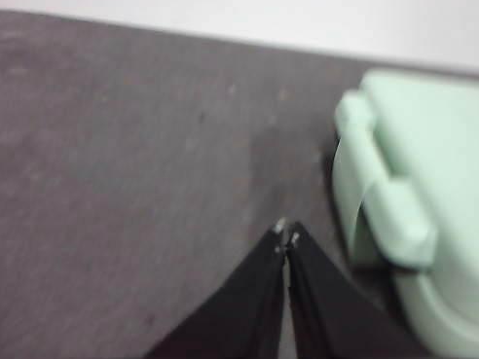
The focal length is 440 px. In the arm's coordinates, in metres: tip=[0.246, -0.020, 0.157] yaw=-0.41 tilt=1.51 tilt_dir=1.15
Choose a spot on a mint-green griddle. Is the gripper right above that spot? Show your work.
Mint-green griddle: pixel (474, 191)
Where the gripper would land: below the picture
Offset right in the picture: about 0.113 m
Offset up in the picture: about 0.116 m
Picture right, in the arm's axes = (cos(yaw), sin(yaw)) = (cos(-0.41), sin(-0.41)) = (0.917, -0.399)
Picture up, in the arm's axes = (-sin(yaw), cos(yaw)) = (0.399, 0.917)
Move = offset right * picture right + offset up * picture up = 0.113 * (0.917, -0.399) + 0.116 * (0.399, 0.917) = (0.150, 0.061) m
New position = tip + move = (0.246, -0.020) + (0.150, 0.061) = (0.396, 0.041) m
Distance to move = sqrt(0.150^2 + 0.061^2) = 0.162 m
Lined up (within 0.02 m)? 0.162 >= 0.02, so no
